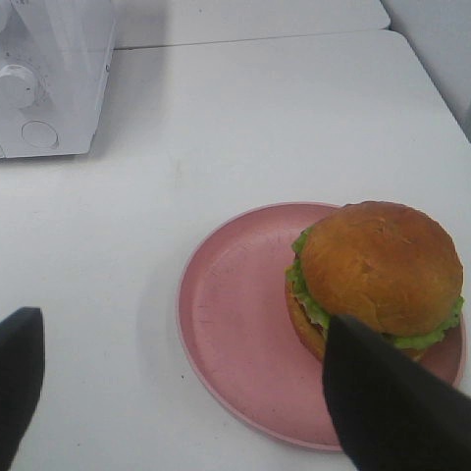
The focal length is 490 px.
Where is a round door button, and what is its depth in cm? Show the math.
Pixel: (39, 134)
Endpoints: (22, 134), (56, 134)
Apparent size = 56 - 22 = 34 px
Physical size: about 3.5 cm
Distance = focal length * physical size / apparent size = 490 * 3.5 / 34 = 50.4 cm
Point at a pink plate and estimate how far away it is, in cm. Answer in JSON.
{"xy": [246, 355], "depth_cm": 37.4}
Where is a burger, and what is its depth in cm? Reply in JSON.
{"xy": [378, 262], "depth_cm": 30.0}
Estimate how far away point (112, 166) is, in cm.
53.7
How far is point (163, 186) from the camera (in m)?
0.509
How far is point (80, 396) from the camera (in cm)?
37.0
